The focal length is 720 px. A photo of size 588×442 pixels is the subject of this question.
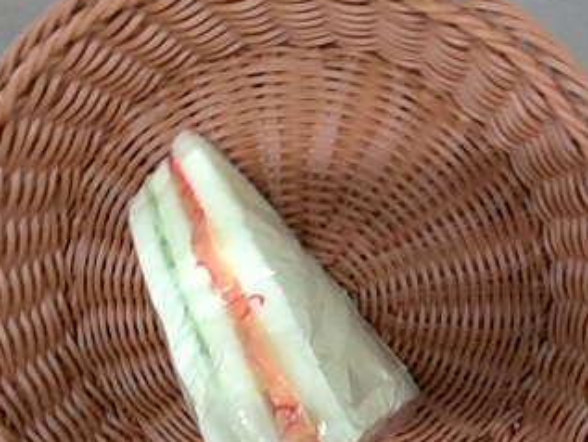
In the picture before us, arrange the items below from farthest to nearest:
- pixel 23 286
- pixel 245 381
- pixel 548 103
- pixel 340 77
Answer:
pixel 23 286 → pixel 340 77 → pixel 548 103 → pixel 245 381

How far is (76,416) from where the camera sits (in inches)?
13.41

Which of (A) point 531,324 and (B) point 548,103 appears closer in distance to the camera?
(B) point 548,103

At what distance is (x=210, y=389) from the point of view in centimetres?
24.1

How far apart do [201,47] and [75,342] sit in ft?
0.490

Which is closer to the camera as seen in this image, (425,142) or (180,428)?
(425,142)

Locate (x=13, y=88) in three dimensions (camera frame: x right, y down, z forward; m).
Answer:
(-0.099, -0.046, 0.279)

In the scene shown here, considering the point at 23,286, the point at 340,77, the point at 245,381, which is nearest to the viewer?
the point at 245,381

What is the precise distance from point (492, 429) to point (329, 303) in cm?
12.0

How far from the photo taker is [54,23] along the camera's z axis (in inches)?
10.83

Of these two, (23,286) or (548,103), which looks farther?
(23,286)

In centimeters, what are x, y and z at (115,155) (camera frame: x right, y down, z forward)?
(-7.6, -2.7, 32.8)

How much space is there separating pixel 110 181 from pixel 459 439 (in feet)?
0.650

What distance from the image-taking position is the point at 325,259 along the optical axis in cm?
32.0

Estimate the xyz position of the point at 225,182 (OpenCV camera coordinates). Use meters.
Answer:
(-0.025, -0.014, 0.279)

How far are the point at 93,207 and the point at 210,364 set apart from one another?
118 mm

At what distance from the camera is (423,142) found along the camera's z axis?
1.006 ft

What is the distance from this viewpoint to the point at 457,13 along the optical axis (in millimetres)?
250

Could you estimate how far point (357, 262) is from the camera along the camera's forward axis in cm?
31.9

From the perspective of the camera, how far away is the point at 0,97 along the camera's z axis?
28.1 centimetres

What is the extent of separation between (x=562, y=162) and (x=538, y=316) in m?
0.079

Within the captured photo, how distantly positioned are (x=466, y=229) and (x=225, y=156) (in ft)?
0.355

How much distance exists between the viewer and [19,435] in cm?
32.2
